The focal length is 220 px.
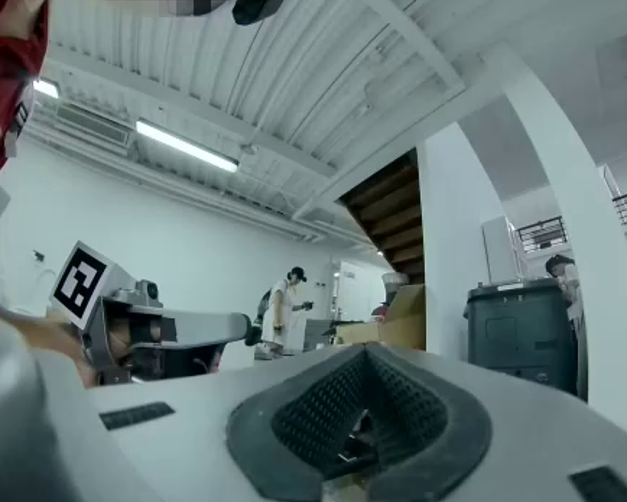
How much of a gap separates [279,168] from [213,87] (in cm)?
128.5

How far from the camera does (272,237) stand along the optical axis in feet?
12.733

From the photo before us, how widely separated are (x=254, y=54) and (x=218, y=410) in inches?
87.49

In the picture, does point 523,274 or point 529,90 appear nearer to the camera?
point 529,90

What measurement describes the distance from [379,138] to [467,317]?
170.3 cm

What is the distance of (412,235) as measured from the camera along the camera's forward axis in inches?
103.63

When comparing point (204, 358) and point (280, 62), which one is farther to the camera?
point (280, 62)

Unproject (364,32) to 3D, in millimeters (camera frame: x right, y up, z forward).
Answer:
(272, 1562, 1108)

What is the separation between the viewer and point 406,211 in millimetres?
2543

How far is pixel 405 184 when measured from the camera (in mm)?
2333

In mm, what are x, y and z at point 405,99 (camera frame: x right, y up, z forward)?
(749, 1346, 1536)

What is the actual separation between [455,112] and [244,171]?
8.925 ft

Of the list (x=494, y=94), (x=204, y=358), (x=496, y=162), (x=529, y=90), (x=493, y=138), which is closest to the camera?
(x=204, y=358)

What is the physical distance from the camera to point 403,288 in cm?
117.0

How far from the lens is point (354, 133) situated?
207.5cm

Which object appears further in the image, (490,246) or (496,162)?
(496,162)

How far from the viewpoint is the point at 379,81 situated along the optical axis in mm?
1455

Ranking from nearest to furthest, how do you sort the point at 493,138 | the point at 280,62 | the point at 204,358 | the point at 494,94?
the point at 204,358
the point at 494,94
the point at 280,62
the point at 493,138

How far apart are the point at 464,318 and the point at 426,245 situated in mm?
613

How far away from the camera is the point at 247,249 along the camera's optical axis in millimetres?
3620

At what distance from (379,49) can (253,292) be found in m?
3.461

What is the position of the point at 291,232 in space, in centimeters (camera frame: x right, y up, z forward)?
(-41.0, 33.7, 401.3)

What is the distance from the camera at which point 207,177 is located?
329.3 cm
